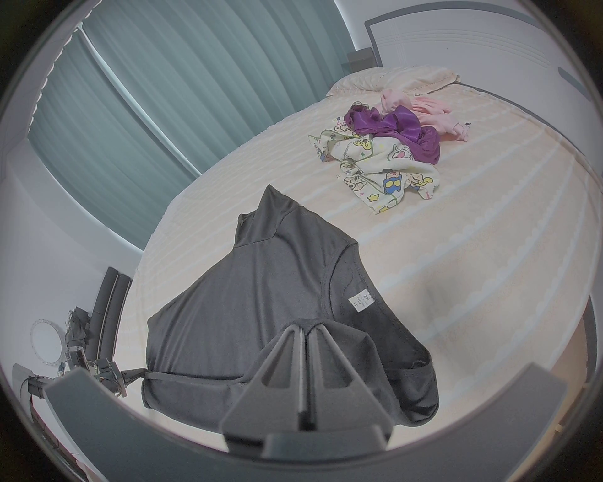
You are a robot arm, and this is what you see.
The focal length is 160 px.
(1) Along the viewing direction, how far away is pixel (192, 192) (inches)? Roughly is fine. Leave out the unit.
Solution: 36
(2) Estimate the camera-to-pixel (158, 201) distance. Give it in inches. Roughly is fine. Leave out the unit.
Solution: 55
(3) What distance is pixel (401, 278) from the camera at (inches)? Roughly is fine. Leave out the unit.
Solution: 7
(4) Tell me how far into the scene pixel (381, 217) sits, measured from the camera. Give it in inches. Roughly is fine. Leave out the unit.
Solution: 10
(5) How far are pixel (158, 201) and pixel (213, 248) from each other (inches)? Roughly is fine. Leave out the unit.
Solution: 67
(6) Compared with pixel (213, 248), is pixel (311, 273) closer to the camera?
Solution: yep
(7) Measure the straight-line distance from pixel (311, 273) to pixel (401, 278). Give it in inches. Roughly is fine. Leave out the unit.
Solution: 5
